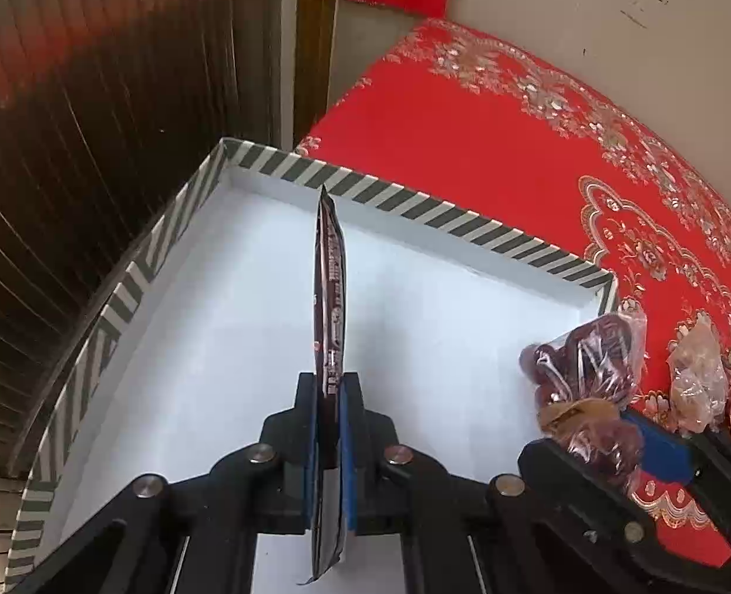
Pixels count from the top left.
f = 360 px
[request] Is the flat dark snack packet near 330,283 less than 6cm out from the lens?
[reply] no
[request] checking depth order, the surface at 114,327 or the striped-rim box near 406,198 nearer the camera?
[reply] the surface at 114,327
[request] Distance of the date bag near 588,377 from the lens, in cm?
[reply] 11.4cm
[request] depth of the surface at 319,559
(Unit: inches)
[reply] 4.1in
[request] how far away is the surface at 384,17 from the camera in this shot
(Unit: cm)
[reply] 46.8cm
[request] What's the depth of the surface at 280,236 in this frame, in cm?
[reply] 17.8cm
